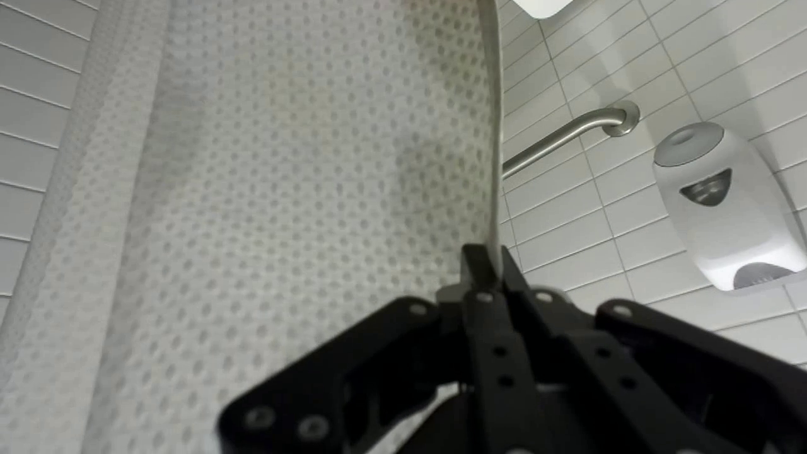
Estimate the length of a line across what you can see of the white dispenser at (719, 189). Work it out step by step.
True size ≈ 28.5 cm
Opposite edges: (690, 124), (761, 282)
Size in the image = √((761 - 690)² + (282 - 124)²) = 173 px
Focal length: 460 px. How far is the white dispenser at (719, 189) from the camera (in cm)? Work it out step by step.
Depth = focal length · true size / size in the image = 460 · 28.5 / 173 = 75.8 cm
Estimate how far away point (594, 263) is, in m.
1.013
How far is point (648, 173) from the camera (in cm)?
97.1
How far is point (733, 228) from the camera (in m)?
0.732
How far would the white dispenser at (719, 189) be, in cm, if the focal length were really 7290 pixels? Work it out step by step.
Depth = focal length · true size / size in the image = 7290 · 28.5 / 173 = 1201.0 cm
